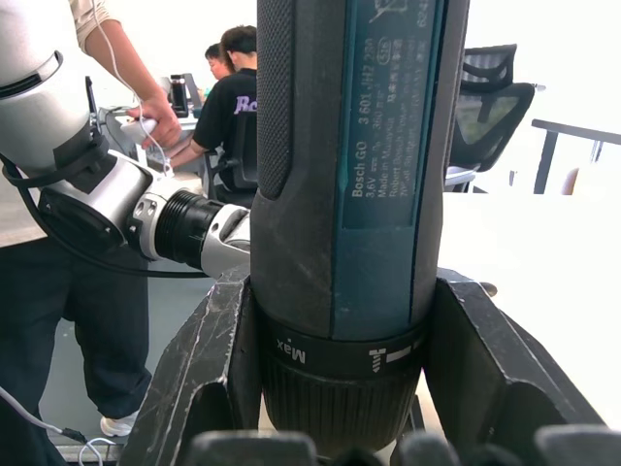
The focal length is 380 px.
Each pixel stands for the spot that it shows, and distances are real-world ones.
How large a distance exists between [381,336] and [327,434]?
27 mm

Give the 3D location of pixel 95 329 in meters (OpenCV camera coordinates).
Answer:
(-0.450, 0.200, 0.775)

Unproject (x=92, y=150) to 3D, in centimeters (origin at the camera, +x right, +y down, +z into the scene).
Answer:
(-15.5, -5.7, 26.3)

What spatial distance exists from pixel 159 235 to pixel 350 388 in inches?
9.13

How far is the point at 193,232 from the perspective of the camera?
10.50 inches

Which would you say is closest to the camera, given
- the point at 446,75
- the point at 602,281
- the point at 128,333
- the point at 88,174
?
the point at 446,75

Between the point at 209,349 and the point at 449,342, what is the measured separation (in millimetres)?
44

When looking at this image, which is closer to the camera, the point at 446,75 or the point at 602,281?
the point at 446,75

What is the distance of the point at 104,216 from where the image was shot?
0.262 metres

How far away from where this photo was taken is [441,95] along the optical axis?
0.200ft

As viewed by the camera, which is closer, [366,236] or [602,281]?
[366,236]

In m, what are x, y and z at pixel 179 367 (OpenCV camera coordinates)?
(-0.021, 0.021, 0.060)

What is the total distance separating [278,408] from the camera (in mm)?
84

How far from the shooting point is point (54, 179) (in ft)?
0.834

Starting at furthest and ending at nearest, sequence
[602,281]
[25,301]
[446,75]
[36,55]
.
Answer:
[25,301], [602,281], [36,55], [446,75]

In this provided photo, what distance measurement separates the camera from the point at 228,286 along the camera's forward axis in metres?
0.076

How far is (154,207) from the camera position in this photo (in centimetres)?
27.5

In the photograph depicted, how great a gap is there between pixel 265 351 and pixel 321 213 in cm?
3.4

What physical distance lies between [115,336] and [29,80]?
710 millimetres

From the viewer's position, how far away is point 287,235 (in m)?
0.066

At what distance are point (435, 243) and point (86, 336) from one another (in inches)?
35.45

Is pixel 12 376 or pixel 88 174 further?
pixel 12 376

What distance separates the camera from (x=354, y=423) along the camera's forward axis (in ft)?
0.256
